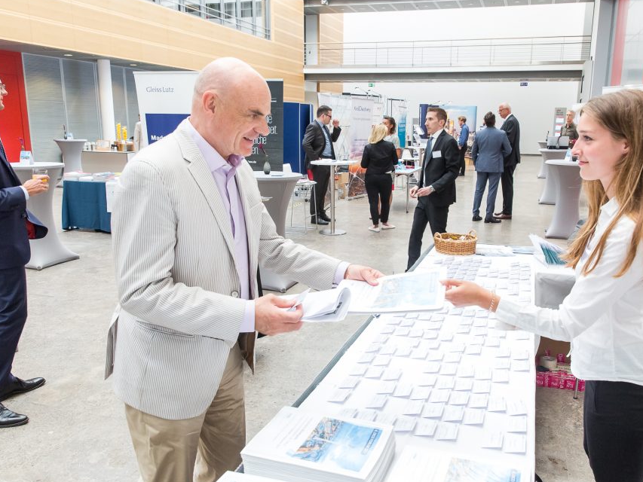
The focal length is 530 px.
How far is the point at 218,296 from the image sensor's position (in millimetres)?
1304

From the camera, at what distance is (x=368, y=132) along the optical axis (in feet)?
40.4

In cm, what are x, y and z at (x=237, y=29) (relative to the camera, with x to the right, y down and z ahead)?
(-273, -696, 1770)

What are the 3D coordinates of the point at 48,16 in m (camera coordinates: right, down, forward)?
(-5.70, -4.71, 11.61)

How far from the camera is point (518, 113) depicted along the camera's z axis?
24.1 meters

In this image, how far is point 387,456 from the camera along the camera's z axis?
121 cm

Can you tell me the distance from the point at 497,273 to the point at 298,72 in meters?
19.7

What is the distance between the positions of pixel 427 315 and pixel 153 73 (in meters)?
5.00

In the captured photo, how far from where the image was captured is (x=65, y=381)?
339 cm

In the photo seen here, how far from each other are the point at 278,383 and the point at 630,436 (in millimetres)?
2252

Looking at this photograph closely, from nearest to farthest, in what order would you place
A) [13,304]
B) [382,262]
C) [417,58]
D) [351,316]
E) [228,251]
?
[228,251]
[13,304]
[351,316]
[382,262]
[417,58]

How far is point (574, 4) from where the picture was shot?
2122 centimetres

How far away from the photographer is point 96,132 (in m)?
14.8

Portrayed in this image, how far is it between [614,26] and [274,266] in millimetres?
13737

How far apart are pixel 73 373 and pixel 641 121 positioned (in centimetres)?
344

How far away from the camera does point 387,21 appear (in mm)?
24441

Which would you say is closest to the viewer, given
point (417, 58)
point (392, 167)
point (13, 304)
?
point (13, 304)

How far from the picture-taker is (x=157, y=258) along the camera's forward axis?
4.14ft

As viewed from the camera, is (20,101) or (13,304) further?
(20,101)

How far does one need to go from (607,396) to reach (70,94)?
49.7ft

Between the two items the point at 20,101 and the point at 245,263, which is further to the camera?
the point at 20,101

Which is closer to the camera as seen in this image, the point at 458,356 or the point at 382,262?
the point at 458,356

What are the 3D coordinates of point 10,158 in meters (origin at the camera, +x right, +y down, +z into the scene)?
(-7.17, -1.91, 12.90)
